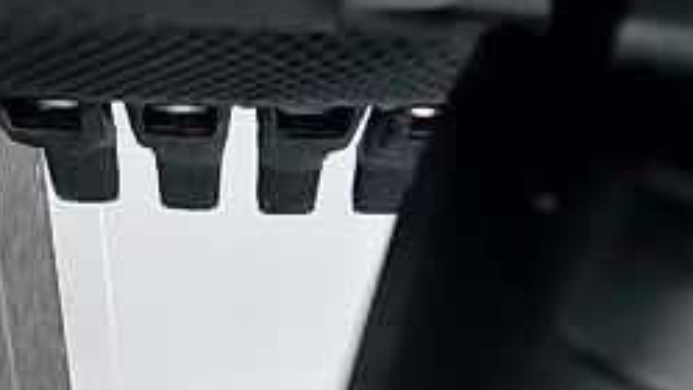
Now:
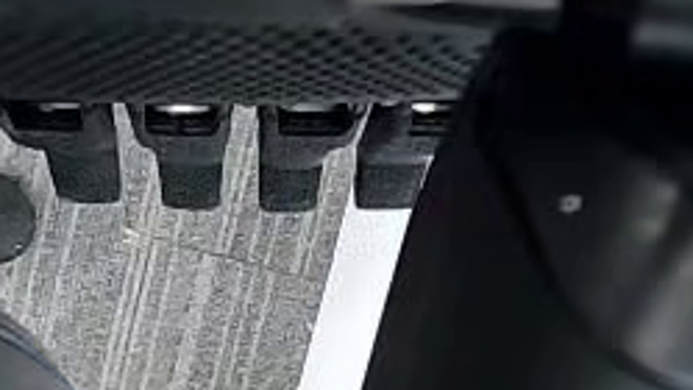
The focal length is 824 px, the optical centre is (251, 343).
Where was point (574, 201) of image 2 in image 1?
on the gripper
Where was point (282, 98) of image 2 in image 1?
on the gripper
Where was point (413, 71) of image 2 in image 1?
on the gripper
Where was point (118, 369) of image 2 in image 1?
out of view
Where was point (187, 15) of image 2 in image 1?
on the gripper
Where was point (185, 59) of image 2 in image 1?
on the gripper
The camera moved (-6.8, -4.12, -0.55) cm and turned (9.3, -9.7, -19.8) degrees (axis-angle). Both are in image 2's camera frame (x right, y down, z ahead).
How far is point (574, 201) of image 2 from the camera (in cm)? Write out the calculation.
Match in image 1: it moves with the camera, so can't triangulate
Depth ≈ 4.0 cm
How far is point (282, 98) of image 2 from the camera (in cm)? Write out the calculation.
Match in image 1: it moves with the camera, so can't triangulate
Depth ≈ 8.6 cm
